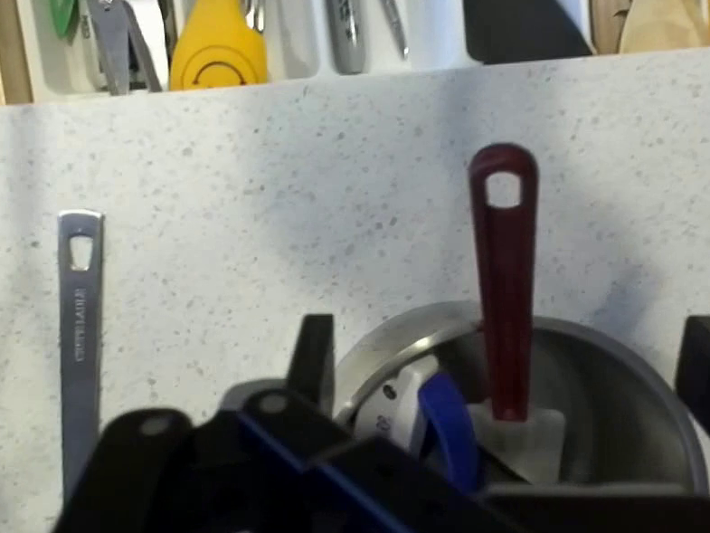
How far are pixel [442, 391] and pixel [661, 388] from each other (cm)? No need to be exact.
9 centimetres
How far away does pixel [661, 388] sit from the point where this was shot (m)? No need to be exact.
0.27 metres
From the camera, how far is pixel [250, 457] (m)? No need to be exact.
0.11 metres
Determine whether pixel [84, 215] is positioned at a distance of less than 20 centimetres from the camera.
no
